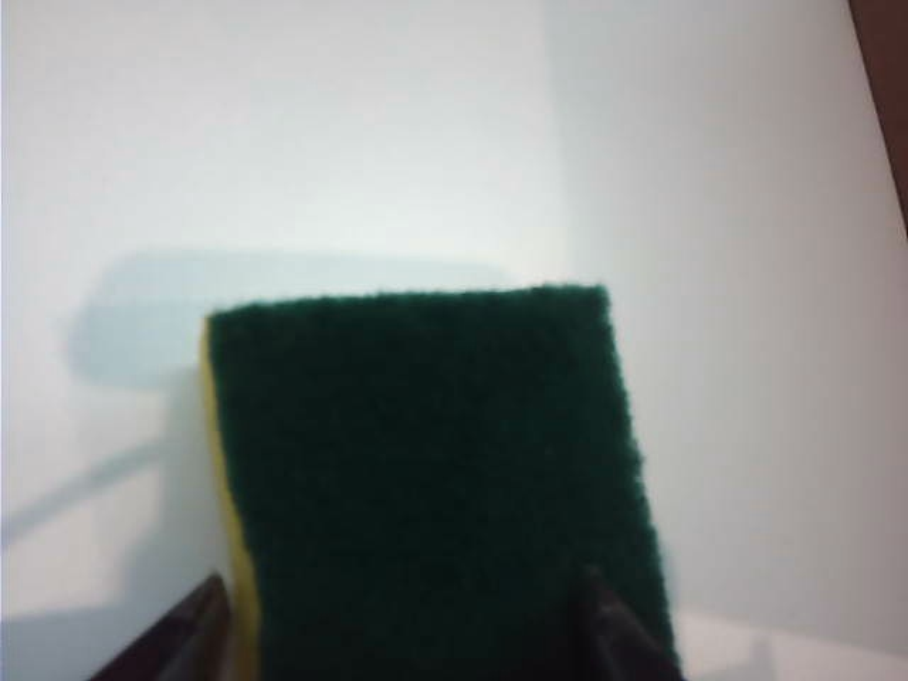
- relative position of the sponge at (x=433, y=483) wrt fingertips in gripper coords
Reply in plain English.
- The sponge at (x=433, y=483) is 0.4 cm to the right, 1.4 cm up and 0.9 cm forward.
